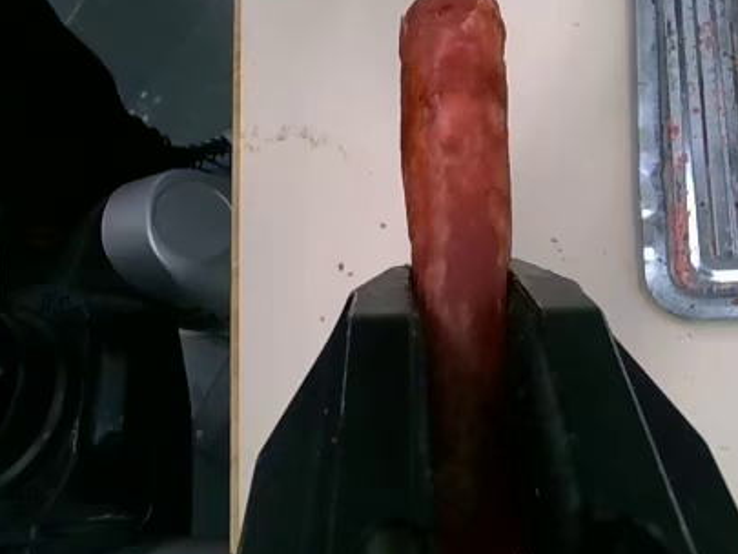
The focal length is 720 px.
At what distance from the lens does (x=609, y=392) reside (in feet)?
0.214

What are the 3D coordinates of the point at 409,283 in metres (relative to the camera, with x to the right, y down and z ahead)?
(0.005, 0.001, 0.091)

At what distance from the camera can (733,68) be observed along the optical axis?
240 millimetres

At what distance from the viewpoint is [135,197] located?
0.442 metres

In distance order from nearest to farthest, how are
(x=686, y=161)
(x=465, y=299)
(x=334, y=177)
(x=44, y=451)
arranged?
(x=465, y=299) < (x=686, y=161) < (x=334, y=177) < (x=44, y=451)

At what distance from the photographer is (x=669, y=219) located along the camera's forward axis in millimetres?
233

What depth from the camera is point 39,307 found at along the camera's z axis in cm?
41.1

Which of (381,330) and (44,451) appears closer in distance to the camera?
(381,330)

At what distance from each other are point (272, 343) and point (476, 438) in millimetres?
206

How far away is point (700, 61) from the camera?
0.245m

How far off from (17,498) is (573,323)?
0.374 meters

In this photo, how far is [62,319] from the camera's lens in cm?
40.7

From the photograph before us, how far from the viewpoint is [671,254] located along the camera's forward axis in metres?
0.230

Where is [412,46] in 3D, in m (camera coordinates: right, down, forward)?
(0.006, -0.031, 0.095)

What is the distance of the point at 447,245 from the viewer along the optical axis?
3.29 inches

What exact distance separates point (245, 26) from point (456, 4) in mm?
268

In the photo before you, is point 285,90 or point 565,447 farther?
point 285,90

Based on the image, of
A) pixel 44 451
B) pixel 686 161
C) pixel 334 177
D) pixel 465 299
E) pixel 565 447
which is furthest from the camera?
pixel 44 451

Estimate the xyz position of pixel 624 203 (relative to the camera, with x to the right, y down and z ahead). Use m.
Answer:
(0.093, -0.027, 0.255)

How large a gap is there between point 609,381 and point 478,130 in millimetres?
37

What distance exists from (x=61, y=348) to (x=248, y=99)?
17.5 cm

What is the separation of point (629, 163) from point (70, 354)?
11.83 inches

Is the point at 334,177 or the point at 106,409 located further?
the point at 106,409
